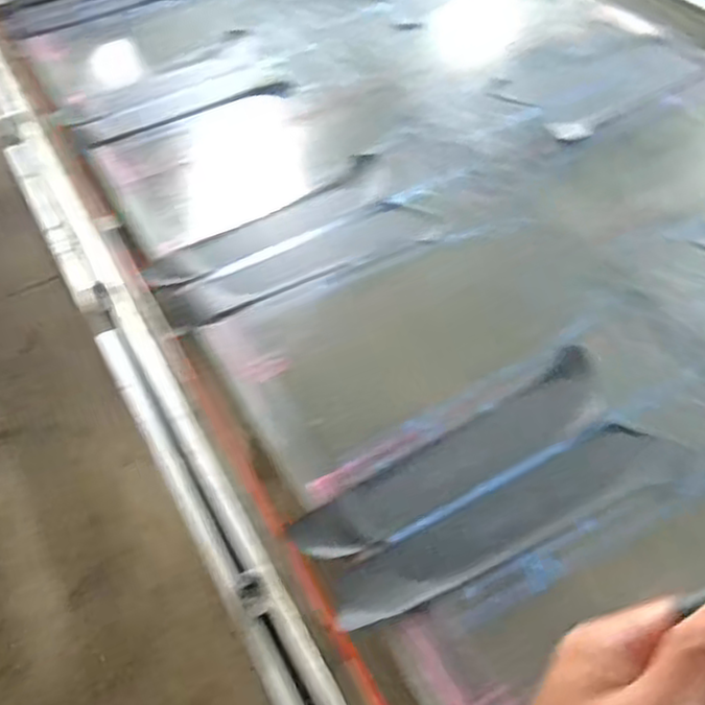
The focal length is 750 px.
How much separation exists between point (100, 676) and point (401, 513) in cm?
94.3

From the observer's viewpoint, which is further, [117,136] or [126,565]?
[126,565]

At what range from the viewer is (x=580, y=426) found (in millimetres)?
866

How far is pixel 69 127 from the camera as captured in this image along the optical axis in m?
1.360

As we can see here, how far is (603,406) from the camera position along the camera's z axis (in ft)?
2.897

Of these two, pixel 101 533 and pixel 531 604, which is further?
pixel 101 533

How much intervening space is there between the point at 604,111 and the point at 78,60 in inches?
46.89

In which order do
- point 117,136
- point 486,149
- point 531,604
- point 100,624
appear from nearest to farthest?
1. point 531,604
2. point 486,149
3. point 117,136
4. point 100,624

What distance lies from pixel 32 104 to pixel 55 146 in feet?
0.349

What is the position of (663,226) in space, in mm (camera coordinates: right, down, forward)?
(450, -183, 1088)

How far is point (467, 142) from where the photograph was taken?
1.237 m

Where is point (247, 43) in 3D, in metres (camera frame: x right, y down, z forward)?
(-0.216, -0.632, 1.529)

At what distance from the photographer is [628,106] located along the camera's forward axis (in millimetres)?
1260

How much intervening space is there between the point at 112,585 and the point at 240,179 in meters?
0.908

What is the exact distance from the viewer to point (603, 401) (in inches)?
34.87

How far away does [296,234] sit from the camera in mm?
1168

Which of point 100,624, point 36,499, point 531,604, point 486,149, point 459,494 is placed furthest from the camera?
point 36,499

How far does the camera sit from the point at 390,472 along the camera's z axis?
85.6cm

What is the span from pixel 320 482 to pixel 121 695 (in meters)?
0.866

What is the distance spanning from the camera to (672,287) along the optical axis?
1001 millimetres

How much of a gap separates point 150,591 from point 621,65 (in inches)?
55.53

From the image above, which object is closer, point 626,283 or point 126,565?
point 626,283

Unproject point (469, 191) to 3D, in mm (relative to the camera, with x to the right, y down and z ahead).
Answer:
(184, -253, 1179)
